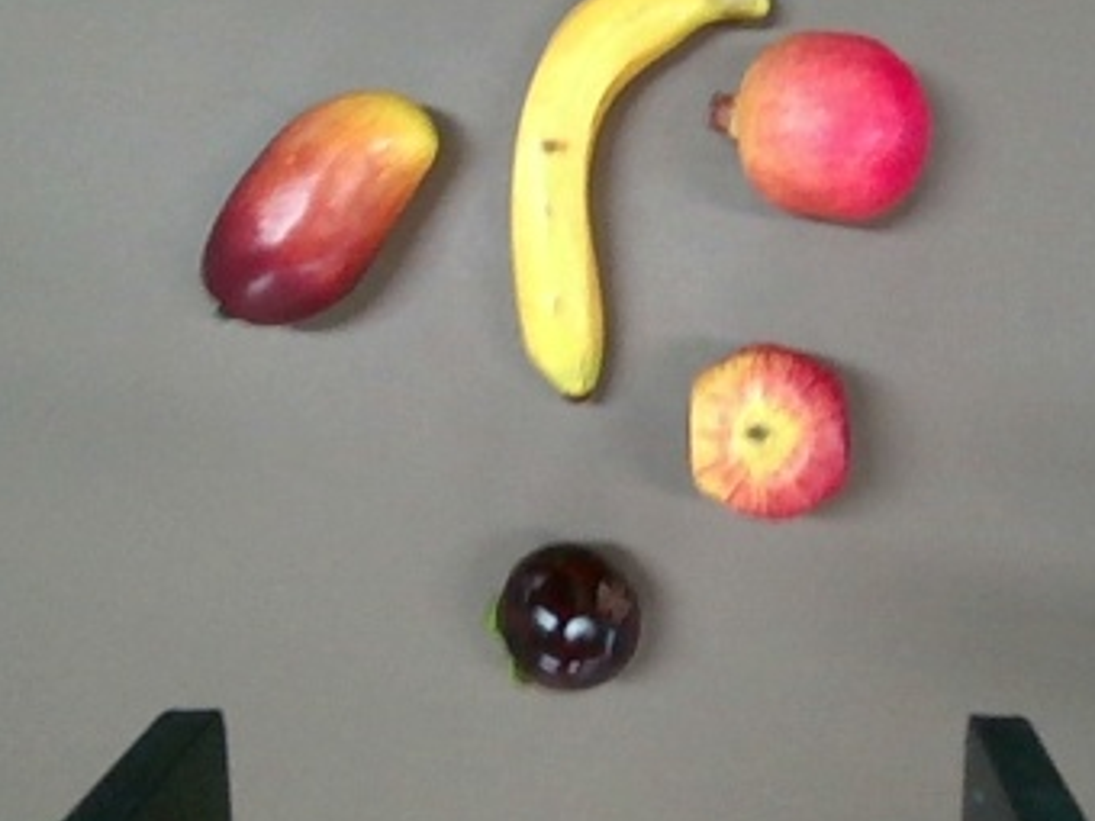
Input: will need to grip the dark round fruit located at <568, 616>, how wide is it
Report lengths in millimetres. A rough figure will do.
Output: 59mm
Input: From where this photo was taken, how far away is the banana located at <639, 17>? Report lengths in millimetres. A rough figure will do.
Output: 516mm
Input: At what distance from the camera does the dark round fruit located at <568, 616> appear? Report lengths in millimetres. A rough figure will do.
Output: 503mm
